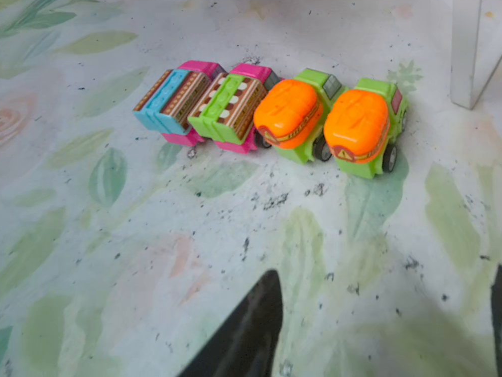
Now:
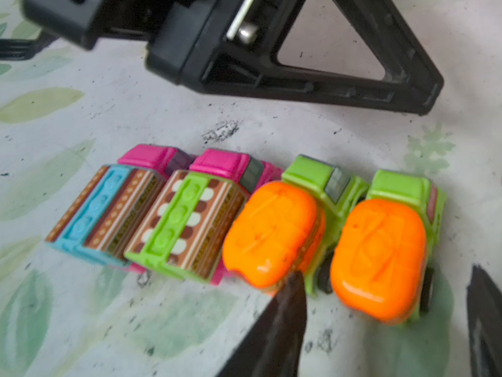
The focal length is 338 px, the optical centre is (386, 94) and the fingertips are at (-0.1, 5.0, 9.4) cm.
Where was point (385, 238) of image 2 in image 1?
[360, 107]
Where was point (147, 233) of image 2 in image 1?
[202, 106]
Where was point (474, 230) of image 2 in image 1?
[428, 129]
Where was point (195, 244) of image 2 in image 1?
[234, 113]
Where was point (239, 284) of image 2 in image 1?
[260, 156]
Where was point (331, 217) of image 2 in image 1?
[326, 109]
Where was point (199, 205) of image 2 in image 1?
[237, 92]
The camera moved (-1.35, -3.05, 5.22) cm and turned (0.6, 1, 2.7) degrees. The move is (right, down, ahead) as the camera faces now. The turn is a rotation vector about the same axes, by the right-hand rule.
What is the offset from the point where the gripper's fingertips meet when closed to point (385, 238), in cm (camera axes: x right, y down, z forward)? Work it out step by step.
Match in image 1: (360, 107)
Lens distortion: small
Without the rotation = (360, 107) rotated by (-0.6, -1, -2.7) degrees = (355, 112)
Disparity in y = 112 − 238 = -126 px
Pixels from centre = 112 − 94 = 18 px
Depth = (focal length × move down − pixels from centre × move ahead) / disparity = (338 × (-3.05) − 18 × 5.22) / (-126) = (-1030.9 − 93.96) / (-126) = -1124.86 / (-126) = 8.9 cm
Right of the camera ≈ 0.0 cm
Down from the camera ≈ 3.5 cm
Offset = (right, down, depth) − fingertips = (0.0, 3.5, 8.9) − (-0.1, 5.0, 9.4) = (0.1, -1.5, -0.5) cm
Would closing now pinch that exact spot? maybe
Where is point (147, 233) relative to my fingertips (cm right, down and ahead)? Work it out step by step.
Match in image 1: (202, 106)
Lens distortion: small
Without the rotation = (202, 106) rotated by (-0.6, -1, -2.7) degrees = (195, 119)
Disparity in y = 119 − 233 = -114 px
Pixels from centre = 119 − 94 = 25 px
Depth = (focal length × move down − pixels from centre × move ahead) / disparity = (338 × (-3.05) − 25 × 5.22) / (-114) = (-1030.9 − 130.5) / (-114) = -1161.4 / (-114) = 10.2 cm
Right of the camera ≈ -7.2 cm
Down from the camera ≈ 3.9 cm
Offset = (right, down, depth) − fingertips = (-7.2, 3.9, 10.2) − (-0.1, 5.0, 9.4) = (-7.1, -1.1, 0.8) cm
Would closing now pinch that exact spot? no
